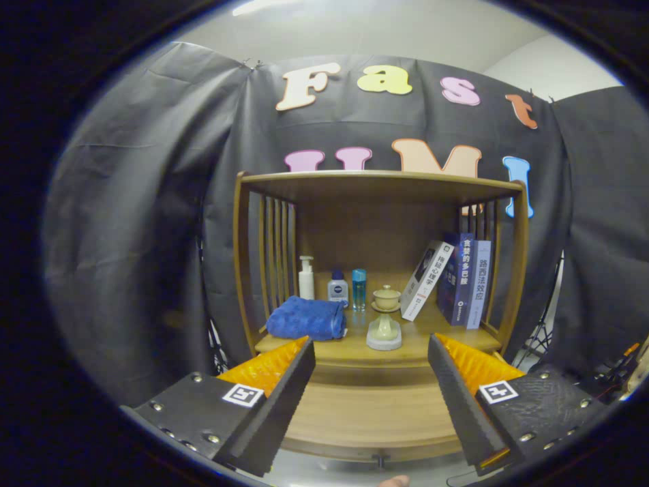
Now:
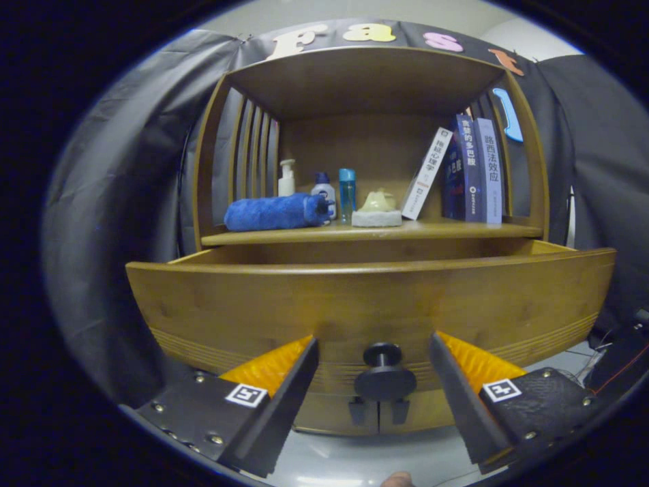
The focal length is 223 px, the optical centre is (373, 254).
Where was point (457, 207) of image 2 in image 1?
[447, 307]
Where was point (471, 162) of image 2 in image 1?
[463, 282]
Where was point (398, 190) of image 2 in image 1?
[400, 282]
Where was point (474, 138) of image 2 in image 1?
[471, 259]
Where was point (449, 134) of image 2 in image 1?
[450, 249]
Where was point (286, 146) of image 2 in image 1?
[303, 232]
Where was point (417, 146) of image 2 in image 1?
[420, 237]
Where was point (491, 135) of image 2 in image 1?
[487, 257]
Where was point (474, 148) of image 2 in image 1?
[469, 269]
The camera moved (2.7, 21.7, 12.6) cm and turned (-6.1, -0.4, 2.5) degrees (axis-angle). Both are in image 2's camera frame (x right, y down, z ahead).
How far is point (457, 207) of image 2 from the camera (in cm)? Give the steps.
Match in image 1: (447, 307)
Lens distortion: too large to triangulate
Depth by eye ~ 45.0 cm
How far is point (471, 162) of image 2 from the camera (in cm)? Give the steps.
Match in image 1: (463, 282)
Lens distortion: too large to triangulate
Depth by eye ~ 37.8 cm
